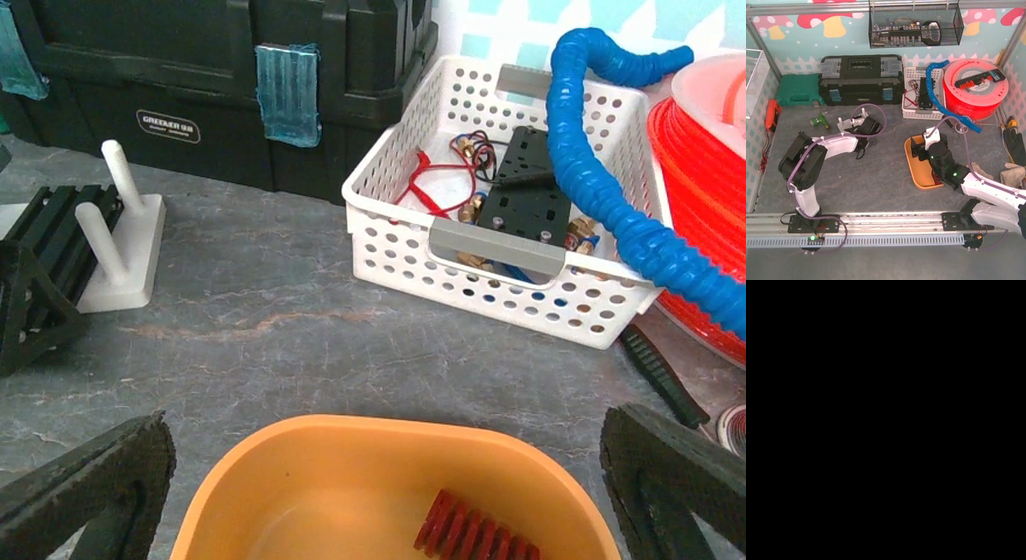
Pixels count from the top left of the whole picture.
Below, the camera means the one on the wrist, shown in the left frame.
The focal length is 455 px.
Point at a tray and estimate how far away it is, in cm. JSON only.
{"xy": [351, 449], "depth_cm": 20.3}
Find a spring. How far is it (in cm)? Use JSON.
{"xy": [472, 540], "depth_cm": 19.7}
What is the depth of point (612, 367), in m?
0.30
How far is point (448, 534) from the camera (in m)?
0.20
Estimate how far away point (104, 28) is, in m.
0.34
